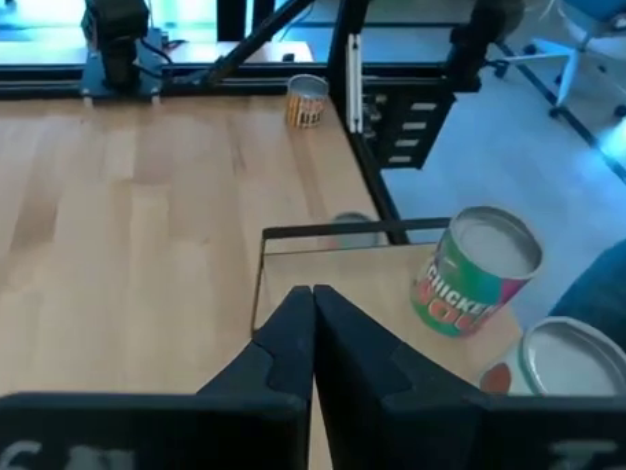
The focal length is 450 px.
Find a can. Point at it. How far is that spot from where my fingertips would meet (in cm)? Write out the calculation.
Where the fingertips would meet: at (307, 305), depth: about 11.0 cm
Can: at (486, 261), depth: about 28.8 cm
Ahead = object depth - fingertip depth = 28.8 - 11.0 = 17.8 cm
Right of the fingertips: about 13.4 cm
Down from the fingertips: about 0.3 cm
Total distance = sqrt(ahead^2 + right^2 + down^2) = sqrt(17.8^2 + 13.4^2 + 0.3^2) = 22.3 cm
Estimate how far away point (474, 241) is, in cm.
30.1
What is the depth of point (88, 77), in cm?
72.5
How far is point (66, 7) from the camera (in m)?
2.673
